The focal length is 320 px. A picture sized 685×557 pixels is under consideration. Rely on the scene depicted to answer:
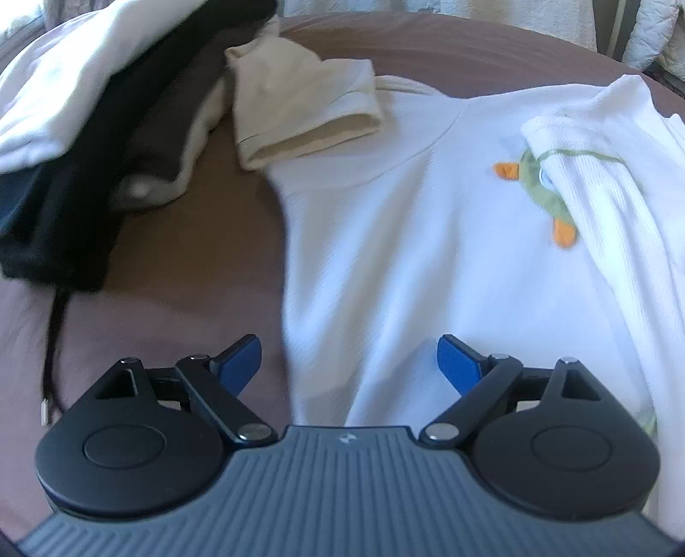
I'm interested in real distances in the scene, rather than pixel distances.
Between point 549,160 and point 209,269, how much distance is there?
25.2cm

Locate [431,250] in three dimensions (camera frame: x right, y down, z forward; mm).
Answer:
(49, -16, 179)

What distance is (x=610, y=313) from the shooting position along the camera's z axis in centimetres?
14.5

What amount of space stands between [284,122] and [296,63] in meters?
0.089

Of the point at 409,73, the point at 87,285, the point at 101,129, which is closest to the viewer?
the point at 101,129

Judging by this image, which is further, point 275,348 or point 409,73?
point 409,73

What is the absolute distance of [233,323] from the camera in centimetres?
18.0

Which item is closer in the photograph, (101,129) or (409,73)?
(101,129)

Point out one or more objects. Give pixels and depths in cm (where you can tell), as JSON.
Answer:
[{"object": "black drawstring", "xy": [53, 343]}, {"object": "brown bed cover", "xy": [189, 257], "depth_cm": 20.6}]

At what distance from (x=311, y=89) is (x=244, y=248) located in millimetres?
166

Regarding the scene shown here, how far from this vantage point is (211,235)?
0.212 metres

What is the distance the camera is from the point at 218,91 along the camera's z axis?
0.806 feet

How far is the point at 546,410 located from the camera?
0.208ft

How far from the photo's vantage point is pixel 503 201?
7.48 inches

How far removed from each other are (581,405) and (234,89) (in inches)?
13.57

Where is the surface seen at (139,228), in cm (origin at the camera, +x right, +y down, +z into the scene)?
(-17.0, -4.1, 22.4)

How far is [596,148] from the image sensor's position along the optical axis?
181 millimetres

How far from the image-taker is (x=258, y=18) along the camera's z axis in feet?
0.908
